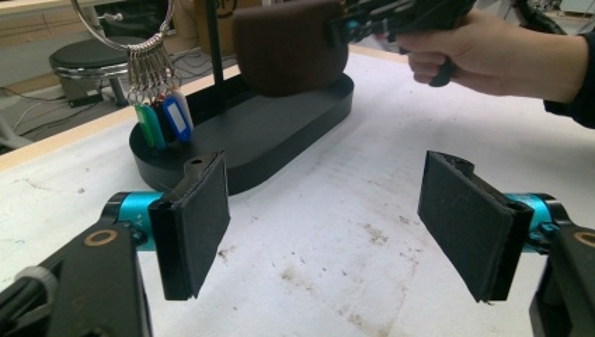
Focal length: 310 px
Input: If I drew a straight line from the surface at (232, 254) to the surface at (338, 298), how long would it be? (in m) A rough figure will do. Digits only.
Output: 0.08
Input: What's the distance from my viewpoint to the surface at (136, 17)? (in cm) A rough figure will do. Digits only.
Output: 234
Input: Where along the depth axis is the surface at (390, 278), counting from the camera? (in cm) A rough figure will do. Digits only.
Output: 21
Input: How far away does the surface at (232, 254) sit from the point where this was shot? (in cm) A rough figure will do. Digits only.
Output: 22
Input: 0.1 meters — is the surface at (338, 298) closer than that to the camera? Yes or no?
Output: no
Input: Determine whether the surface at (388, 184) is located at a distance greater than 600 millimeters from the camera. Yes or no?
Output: no
